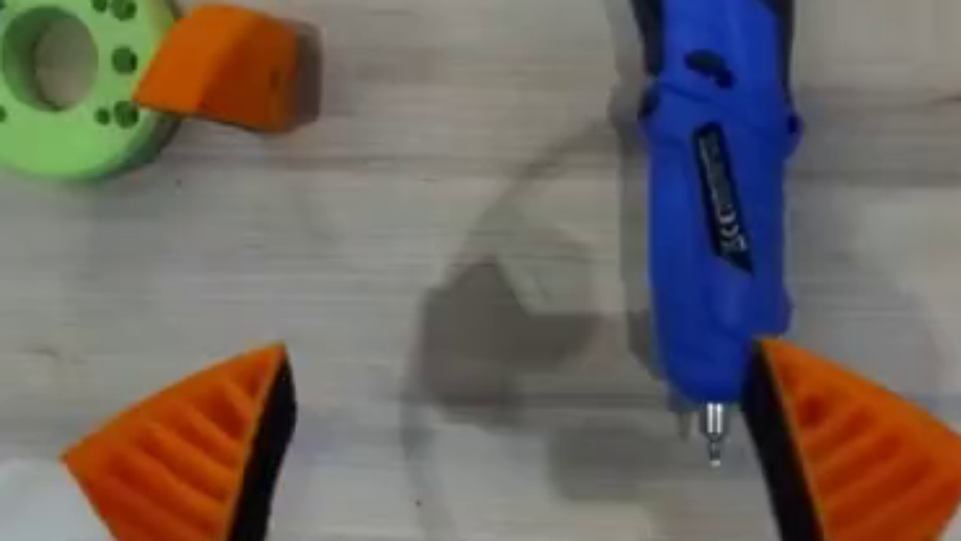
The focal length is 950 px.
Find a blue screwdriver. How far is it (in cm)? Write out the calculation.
Location: (713, 3)
Opposite edges: (647, 171), (782, 165)
Apparent size = √((782 − 647)² + (171 − 165)²) = 135 px
Physical size ≈ 4.5 cm
Distance = focal length × physical size ÷ apparent size = 950 × 4.5 ÷ 135 = 31.7 cm
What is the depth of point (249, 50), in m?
0.31
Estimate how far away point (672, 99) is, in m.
0.32
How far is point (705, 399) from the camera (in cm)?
33.0
